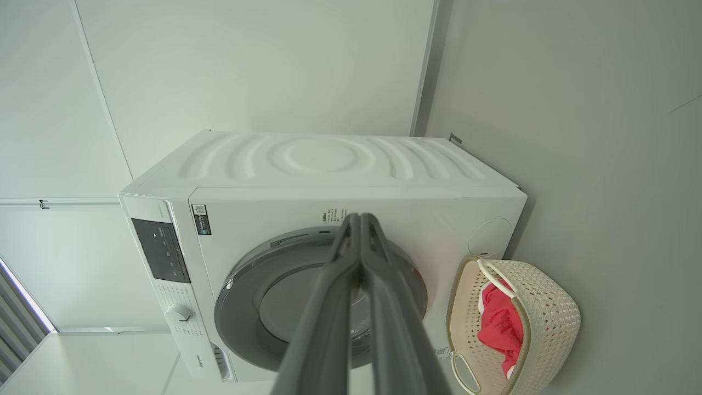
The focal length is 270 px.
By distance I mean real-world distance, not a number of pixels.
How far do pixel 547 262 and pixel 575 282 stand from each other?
70 mm

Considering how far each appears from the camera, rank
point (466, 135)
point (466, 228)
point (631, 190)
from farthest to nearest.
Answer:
point (466, 135), point (466, 228), point (631, 190)

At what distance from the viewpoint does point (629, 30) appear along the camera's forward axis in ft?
1.182

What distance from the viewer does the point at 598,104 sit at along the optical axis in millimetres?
417

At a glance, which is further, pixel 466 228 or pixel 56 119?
pixel 56 119

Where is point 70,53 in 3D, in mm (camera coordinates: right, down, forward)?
(-912, -547, 813)

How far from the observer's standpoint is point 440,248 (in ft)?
1.879

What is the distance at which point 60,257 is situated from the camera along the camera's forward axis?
1.150 meters

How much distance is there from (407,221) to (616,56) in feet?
1.368

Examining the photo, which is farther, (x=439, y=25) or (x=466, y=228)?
(x=439, y=25)

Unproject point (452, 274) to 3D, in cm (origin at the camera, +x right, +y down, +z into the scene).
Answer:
(23.7, 12.5, 61.4)

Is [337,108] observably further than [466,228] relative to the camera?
Yes

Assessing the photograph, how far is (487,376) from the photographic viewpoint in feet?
1.861

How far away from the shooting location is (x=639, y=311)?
0.364m

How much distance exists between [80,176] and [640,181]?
1.617 meters

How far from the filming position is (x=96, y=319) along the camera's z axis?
1343 millimetres

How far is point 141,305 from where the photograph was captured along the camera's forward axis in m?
1.313

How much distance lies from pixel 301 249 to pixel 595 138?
54.4 centimetres

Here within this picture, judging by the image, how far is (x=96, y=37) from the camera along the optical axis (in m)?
0.812

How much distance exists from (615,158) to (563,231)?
156 mm

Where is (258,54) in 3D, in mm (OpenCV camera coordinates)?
(-310, -563, 897)

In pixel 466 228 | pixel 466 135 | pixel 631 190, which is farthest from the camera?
pixel 466 135

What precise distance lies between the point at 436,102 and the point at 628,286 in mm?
882
